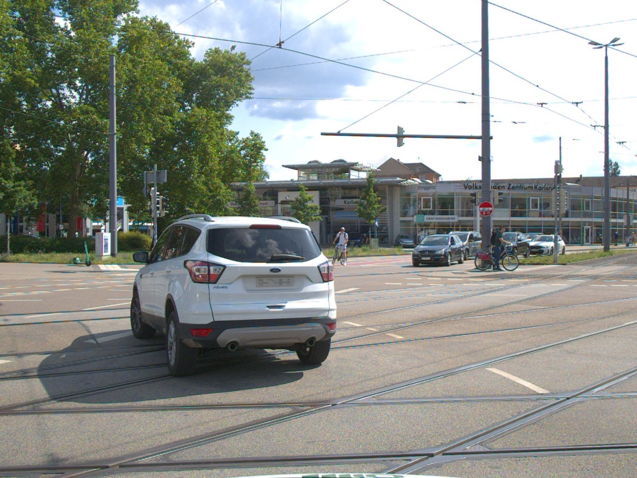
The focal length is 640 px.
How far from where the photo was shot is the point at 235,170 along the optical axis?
53.6 metres

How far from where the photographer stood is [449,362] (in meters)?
7.53

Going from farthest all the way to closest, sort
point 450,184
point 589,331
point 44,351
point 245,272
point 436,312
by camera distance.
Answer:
point 450,184, point 436,312, point 589,331, point 44,351, point 245,272

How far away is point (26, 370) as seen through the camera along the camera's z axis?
23.9 feet

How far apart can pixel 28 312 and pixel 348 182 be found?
6357cm

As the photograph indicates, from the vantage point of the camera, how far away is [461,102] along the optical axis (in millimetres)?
23553

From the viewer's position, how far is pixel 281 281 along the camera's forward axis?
648 centimetres

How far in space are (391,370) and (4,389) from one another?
3948 millimetres

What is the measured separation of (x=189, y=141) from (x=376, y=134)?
23540 millimetres

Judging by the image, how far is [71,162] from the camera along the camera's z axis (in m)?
44.4

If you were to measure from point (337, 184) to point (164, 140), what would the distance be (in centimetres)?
2793

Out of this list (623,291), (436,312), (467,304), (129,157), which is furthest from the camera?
(129,157)

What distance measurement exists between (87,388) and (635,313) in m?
10.0

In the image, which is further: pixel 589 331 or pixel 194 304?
pixel 589 331

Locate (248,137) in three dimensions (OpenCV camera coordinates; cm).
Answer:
(-629, -867, 5758)

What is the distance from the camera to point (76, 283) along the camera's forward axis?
20.6m

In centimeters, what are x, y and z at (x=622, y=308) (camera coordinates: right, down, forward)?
(607, 133, 1285)

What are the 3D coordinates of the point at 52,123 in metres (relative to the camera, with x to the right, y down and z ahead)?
(-20.37, -8.41, 49.12)

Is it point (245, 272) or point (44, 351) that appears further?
point (44, 351)

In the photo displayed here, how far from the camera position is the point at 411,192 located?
77915 millimetres

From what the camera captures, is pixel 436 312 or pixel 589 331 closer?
pixel 589 331

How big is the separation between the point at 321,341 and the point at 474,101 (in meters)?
17.8

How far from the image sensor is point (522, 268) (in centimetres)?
2639
